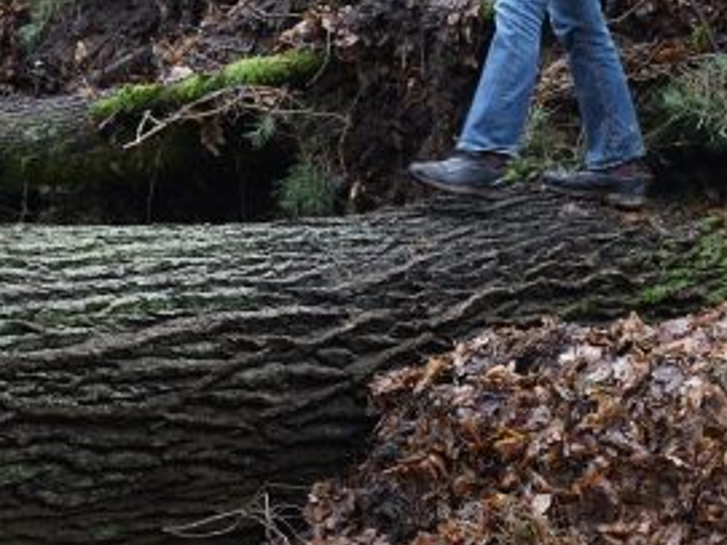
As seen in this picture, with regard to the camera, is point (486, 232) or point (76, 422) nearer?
point (76, 422)

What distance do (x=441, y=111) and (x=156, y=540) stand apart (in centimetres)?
232

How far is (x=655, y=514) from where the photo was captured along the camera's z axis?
4641mm

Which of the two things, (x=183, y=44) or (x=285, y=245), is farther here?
(x=183, y=44)

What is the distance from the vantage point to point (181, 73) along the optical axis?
7.43m

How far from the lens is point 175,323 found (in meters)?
5.28

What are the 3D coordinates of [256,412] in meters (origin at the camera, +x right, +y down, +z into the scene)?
(-0.29, 0.38, 5.30)

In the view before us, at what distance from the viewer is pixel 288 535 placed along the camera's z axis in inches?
212

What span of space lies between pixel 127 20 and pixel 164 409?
3.90 m

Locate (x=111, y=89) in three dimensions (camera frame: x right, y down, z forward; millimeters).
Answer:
(-1010, -733, 7833)

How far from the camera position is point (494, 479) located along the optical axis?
502 centimetres

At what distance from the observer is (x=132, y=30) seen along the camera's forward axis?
8.66m

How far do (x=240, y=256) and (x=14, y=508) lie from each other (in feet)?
3.49

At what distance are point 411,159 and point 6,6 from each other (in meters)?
2.89

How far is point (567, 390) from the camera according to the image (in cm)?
506

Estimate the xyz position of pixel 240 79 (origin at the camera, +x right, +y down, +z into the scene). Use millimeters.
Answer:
(-458, -720, 7238)

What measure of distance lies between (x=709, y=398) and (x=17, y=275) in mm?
1872

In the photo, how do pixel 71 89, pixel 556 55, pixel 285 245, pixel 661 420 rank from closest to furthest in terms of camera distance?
pixel 661 420, pixel 285 245, pixel 556 55, pixel 71 89

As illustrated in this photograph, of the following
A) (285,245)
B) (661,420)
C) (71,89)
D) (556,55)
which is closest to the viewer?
(661,420)

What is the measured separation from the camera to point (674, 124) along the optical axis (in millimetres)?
6605

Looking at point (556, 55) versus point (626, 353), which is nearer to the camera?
point (626, 353)

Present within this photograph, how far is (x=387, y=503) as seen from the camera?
204 inches

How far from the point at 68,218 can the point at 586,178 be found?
2.43 meters
